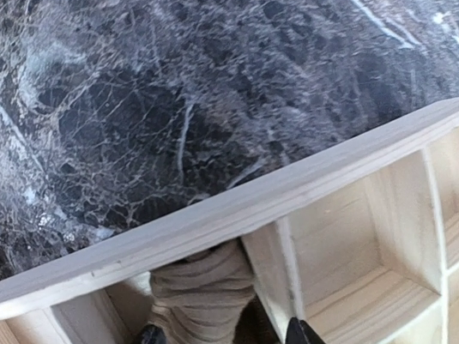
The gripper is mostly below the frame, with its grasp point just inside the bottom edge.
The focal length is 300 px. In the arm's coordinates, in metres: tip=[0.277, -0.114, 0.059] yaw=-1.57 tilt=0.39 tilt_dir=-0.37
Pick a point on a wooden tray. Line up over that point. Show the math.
Wooden tray: pixel (372, 239)
Spot straight below the gripper: (222, 323)
Error right in the picture ~ 0.093 m
Error up in the picture ~ 0.013 m
Picture right, in the arm's axes = (cos(yaw), sin(yaw)) = (cos(-1.57), sin(-1.57)) = (0.001, -1.000)
Picture up, in the arm's axes = (-sin(yaw), cos(yaw)) = (1.000, 0.001)
Move = error right * picture right + error up * picture up = 0.093 * (0.001, -1.000) + 0.013 * (1.000, 0.001) = (0.013, -0.093) m
Goal = tip + move = (0.277, -0.114) + (0.013, -0.093) = (0.290, -0.207) m
Length of the move = sqrt(0.013**2 + (-0.093)**2) = 0.094 m
Lined up before moving (within 0.02 m)? 0.094 >= 0.02, so no
